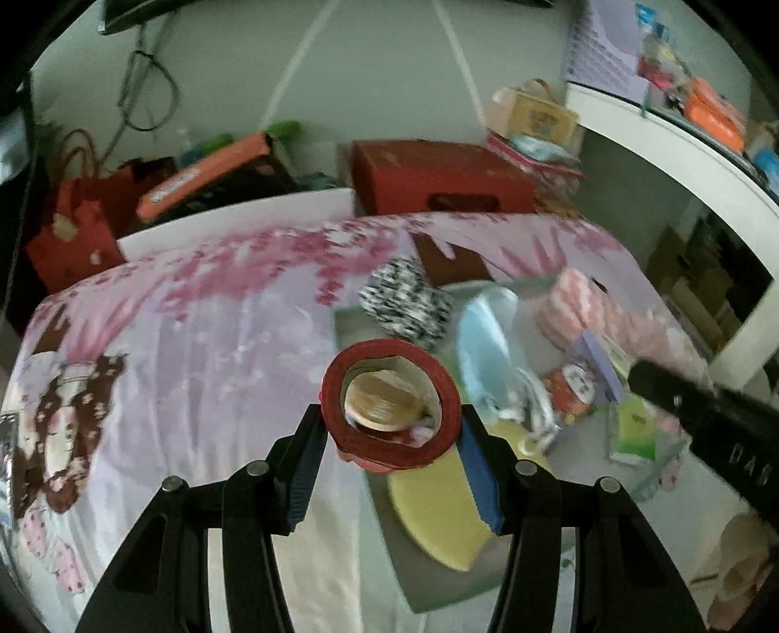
### Which side, left or right, should the arm veer to avoid clipping the pink blossom-print cloth at column 220, row 332?
right

### Is the pink blossom-print cloth at column 220, row 332 closer to the image's left edge than to its right edge?
yes

